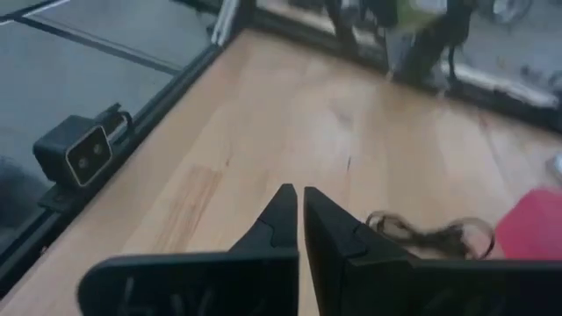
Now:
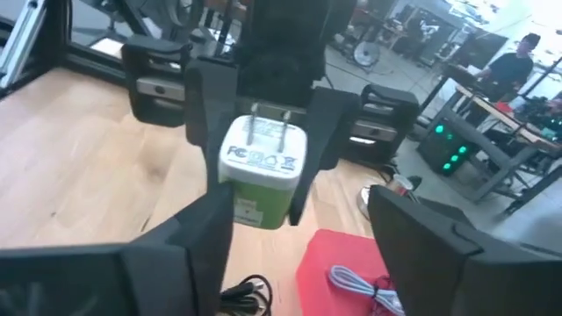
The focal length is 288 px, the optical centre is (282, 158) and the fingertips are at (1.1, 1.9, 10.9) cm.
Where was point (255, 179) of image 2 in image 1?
out of view
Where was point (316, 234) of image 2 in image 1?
[531, 192]
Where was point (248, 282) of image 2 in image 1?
[461, 224]
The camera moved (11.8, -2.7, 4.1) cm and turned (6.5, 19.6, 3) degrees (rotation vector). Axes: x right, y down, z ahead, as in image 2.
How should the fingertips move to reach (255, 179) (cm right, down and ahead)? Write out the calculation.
In image 1: out of view, so can't triangulate
Estimated depth ≈ 10.9 cm
Right of the camera = (x − centre x) × depth ÷ focal length = (255 − 282) × 10.9 ÷ 288 = -1.0 cm
Down from the camera = (y − centre y) × depth ÷ focal length = (179 − 158) × 10.9 ÷ 288 = 0.8 cm
From the fingertips = (right, down, depth) − fingertips = (-1.0, 0.8, 10.9) − (1.1, 1.9, 10.9) = (-2.1, -1.1, 0.0) cm
Would the fingertips close on that exact spot? maybe
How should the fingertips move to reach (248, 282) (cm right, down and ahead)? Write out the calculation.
In image 1: (461, 224)
Lens distortion: small
With the camera's turn undone = (461, 224) rotated by (-6.5, -19.6, -3) degrees = (351, 242)
Shift in x = 351 − 248 = 103 px
Pixels from centre = 351 − 282 = 69 px
Depth = (focal length × move right − pixels from centre × move ahead) ÷ shift = (288 × 11.8 − 69 × 4.1) ÷ 103 = (3398.4 − 282.9) ÷ 103 = 3115.5 ÷ 103 = 30.2 cm
Right of the camera = (x − centre x) × depth ÷ focal length = (248 − 282) × 30.2 ÷ 288 = -3.6 cm
Down from the camera = (y − centre y) × depth ÷ focal length = (282 − 158) × 30.2 ÷ 288 = 13.0 cm
From the fingertips = (right, down, depth) − fingertips = (-3.6, 13.0, 30.2) − (1.1, 1.9, 10.9) = (-4.7, 11.1, 19.3) cm
Would the fingertips close on that exact spot? no
